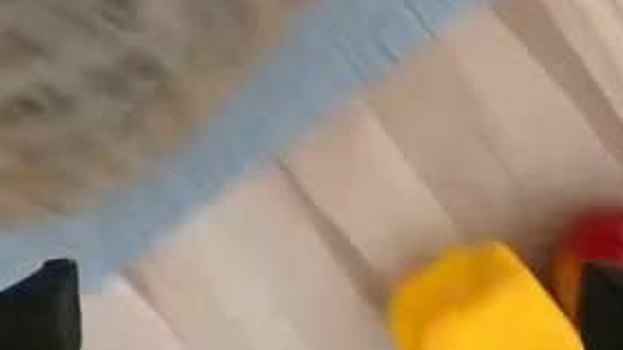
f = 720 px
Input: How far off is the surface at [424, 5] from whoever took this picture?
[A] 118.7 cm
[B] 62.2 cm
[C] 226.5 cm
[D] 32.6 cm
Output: [D] 32.6 cm
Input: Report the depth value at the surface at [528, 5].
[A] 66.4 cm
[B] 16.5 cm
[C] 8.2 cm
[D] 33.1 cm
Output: [D] 33.1 cm
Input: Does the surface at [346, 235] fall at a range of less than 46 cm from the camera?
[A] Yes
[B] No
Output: [A] Yes
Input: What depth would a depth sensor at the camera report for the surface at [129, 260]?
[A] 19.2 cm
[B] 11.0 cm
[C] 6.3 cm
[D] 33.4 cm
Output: [D] 33.4 cm
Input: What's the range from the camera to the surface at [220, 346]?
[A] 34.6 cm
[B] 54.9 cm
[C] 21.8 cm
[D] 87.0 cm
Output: [A] 34.6 cm
